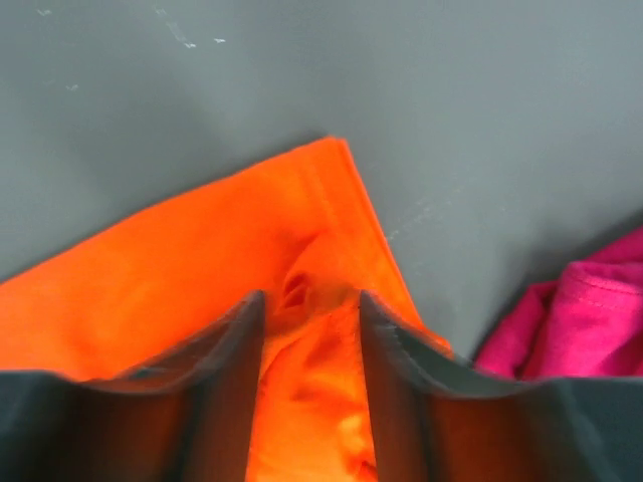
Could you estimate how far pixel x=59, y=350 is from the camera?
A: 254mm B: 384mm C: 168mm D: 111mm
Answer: C
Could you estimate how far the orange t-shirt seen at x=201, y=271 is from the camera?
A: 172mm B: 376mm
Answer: A
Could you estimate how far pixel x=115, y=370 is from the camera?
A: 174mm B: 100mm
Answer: A
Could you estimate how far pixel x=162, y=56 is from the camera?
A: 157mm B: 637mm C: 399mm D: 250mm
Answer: A
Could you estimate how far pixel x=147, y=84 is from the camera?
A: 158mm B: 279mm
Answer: A
